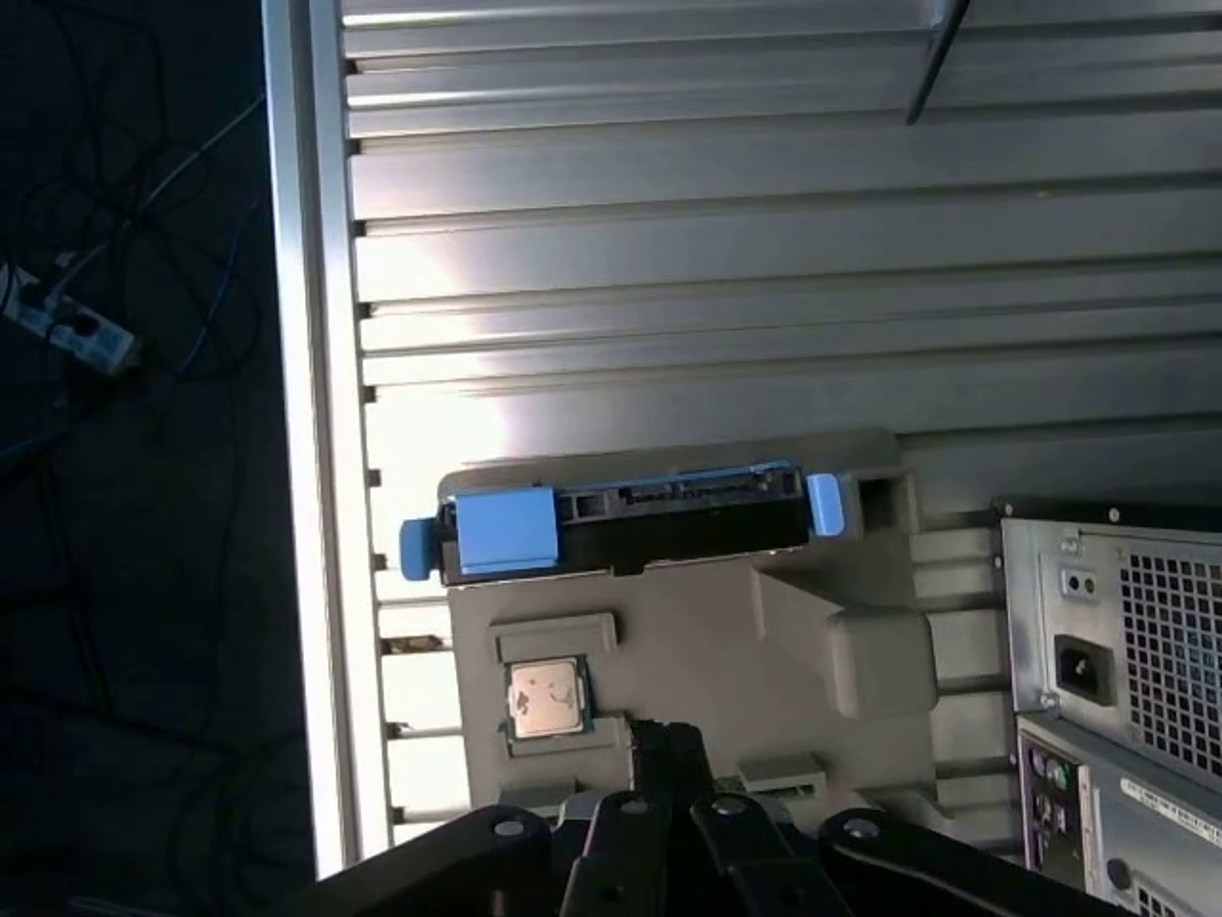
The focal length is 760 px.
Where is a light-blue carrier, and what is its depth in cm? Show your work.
Pixel: (506, 530)
Endpoints: (402, 544), (842, 501)
Span in the image = √((842 − 402)² + (544 − 501)²) = 442 px
Real span ≈ 11.3 cm
Depth = focal length × real span / span in the image = 760 × 11.3 / 442 = 19.4 cm
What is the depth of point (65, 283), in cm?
112.0
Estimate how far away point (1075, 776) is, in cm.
30.8
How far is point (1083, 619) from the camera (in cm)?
32.1
